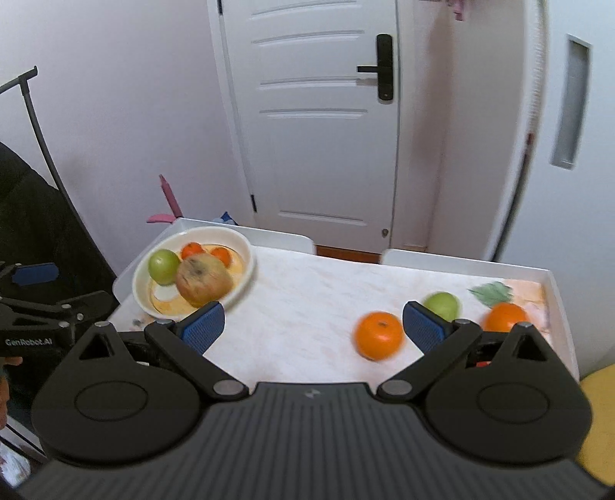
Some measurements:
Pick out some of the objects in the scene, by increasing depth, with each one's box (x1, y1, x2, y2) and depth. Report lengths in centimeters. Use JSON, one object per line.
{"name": "orange fruit", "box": [483, 302, 529, 333], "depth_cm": 27.8}
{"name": "orange fruit", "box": [354, 312, 404, 361], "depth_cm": 29.2}
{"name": "green apple", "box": [423, 292, 461, 322], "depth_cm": 30.2}
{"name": "brown pomegranate", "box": [176, 253, 233, 308], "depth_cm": 35.0}
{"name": "green leaf", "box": [469, 282, 513, 308], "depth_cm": 35.6}
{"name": "green apple", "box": [148, 249, 180, 285], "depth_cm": 39.5}
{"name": "orange fruit", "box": [209, 247, 231, 268], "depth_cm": 43.6}
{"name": "orange fruit", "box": [181, 242, 205, 260], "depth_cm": 44.6}
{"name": "white bowl", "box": [132, 227, 256, 321], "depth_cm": 47.1}
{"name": "black door handle", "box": [357, 34, 394, 101], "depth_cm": 96.6}
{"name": "white door", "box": [223, 0, 399, 252], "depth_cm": 127.2}

